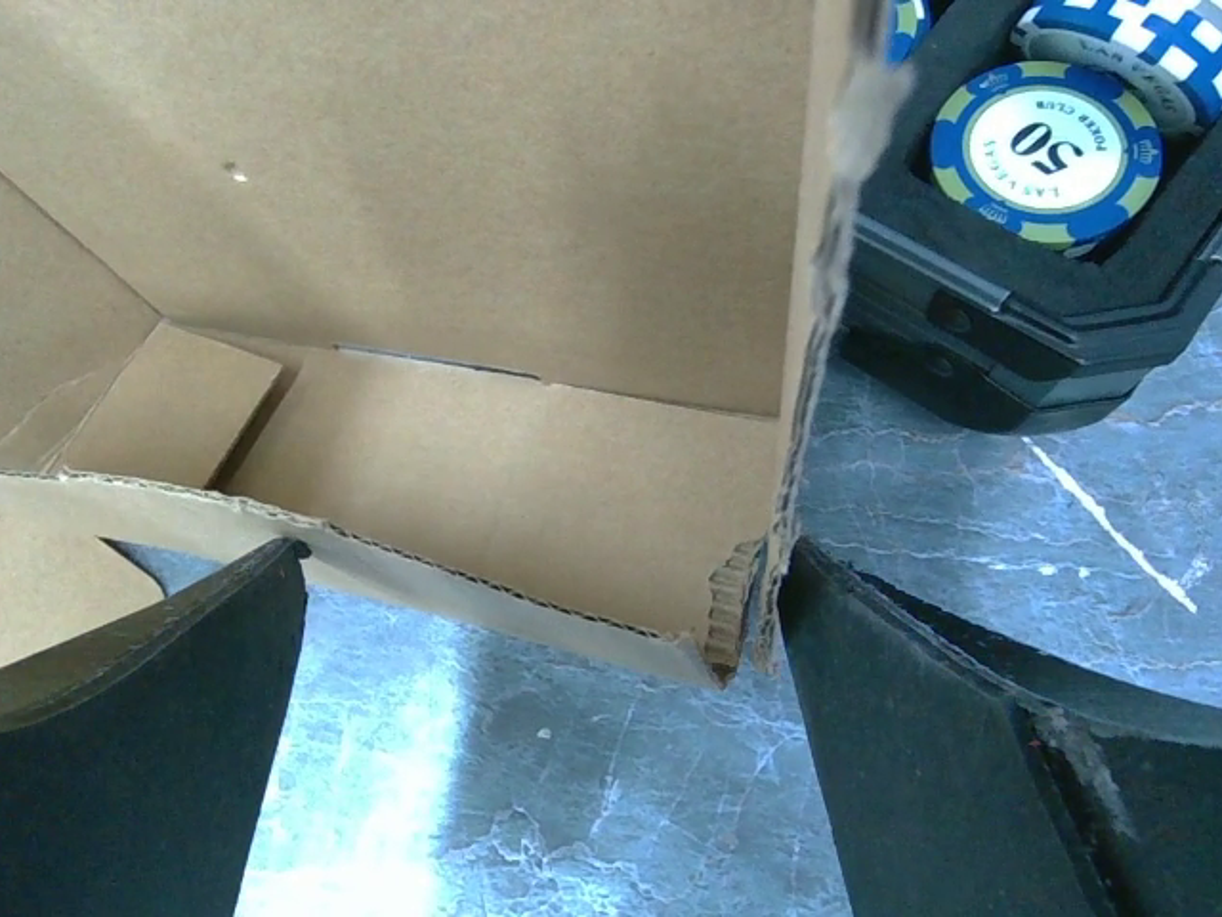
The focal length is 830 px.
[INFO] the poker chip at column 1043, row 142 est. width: 3.9 cm
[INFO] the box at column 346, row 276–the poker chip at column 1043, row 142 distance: 14.3 cm
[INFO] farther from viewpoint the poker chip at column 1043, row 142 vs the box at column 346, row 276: The box
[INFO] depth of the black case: 14.0 cm
